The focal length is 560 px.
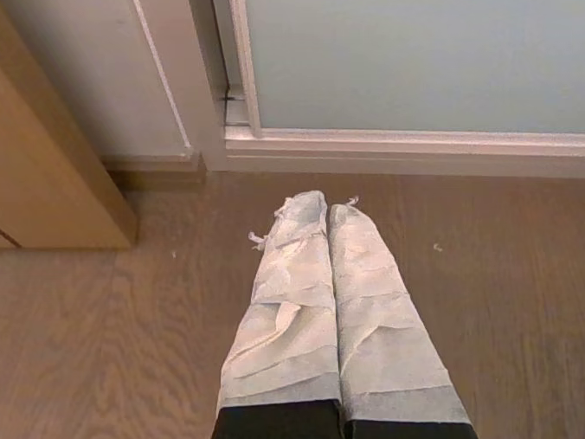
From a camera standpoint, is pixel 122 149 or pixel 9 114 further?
pixel 122 149

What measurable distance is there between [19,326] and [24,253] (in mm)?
93

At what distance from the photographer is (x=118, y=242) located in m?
0.658

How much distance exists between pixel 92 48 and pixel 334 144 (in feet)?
1.032

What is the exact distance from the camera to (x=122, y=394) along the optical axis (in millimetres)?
624

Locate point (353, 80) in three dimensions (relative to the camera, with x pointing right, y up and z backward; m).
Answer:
(0.065, 0.150, -0.614)

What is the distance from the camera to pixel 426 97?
2.111 ft

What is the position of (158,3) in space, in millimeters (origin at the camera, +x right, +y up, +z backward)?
(-116, 186, -486)

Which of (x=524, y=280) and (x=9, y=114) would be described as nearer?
(x=9, y=114)

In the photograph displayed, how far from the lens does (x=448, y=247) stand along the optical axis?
0.720 meters

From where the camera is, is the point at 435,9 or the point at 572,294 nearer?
the point at 435,9

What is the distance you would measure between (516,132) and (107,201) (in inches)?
19.47

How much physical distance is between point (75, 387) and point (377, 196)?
43.8 centimetres

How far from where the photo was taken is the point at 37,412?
24.07 inches

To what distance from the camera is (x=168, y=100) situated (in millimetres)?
602

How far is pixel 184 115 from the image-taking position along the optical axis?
0.632m

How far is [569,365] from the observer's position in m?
0.663

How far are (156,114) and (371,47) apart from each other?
0.243 m

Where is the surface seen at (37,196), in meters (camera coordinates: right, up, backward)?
(-0.253, 0.023, -0.547)

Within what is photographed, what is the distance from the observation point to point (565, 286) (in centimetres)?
70.3

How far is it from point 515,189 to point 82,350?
1.914 feet
